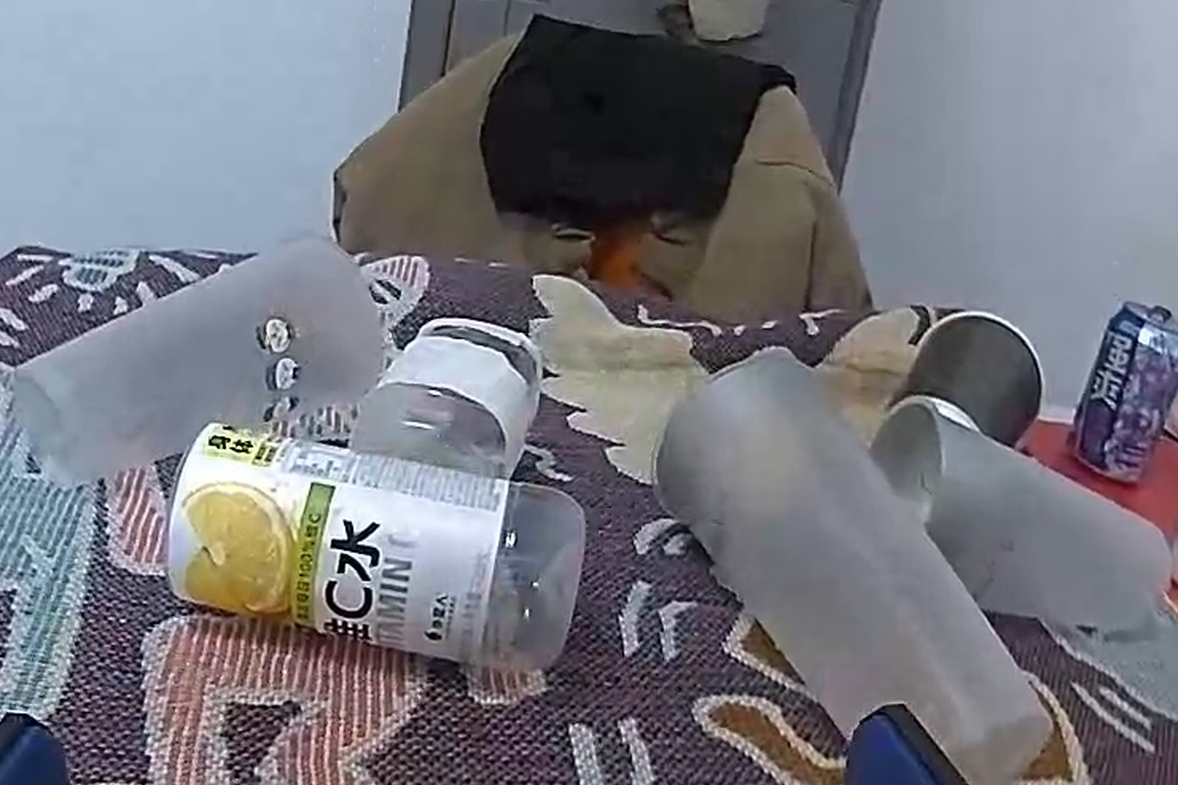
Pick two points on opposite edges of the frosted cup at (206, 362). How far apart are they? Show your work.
Actual size ≈ 16.6 cm
Edges: (22, 424), (376, 306)
Size in pixels = √((376 − 22)² + (424 − 306)²) = 373 px
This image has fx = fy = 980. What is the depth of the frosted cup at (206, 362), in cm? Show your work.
Depth = focal length × actual size / size in pixels = 980 × 16.6 / 373 = 43.6 cm
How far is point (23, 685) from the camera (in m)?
0.29
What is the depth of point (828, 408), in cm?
38.1
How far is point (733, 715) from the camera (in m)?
0.32
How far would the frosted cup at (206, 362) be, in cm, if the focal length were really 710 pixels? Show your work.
Depth = focal length × actual size / size in pixels = 710 × 16.6 / 373 = 31.6 cm
